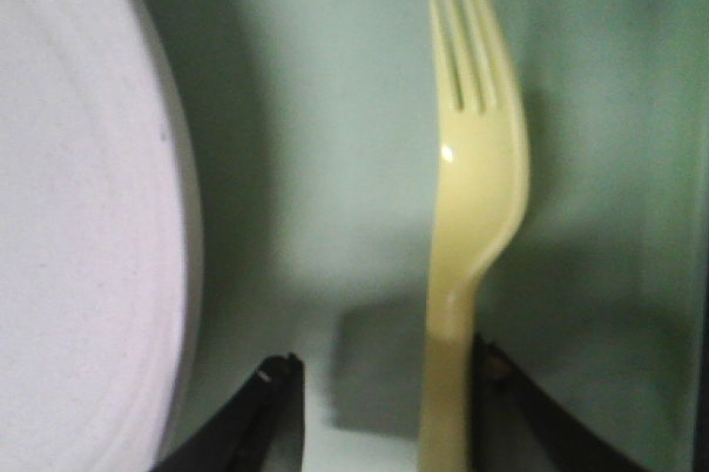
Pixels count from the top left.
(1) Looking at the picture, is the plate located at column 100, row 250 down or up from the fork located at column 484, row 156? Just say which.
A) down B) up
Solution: A
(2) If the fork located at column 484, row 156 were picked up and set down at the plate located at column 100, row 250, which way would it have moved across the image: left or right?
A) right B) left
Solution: B
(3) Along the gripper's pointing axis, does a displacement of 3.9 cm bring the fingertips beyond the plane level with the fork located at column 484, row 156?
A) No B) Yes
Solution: B
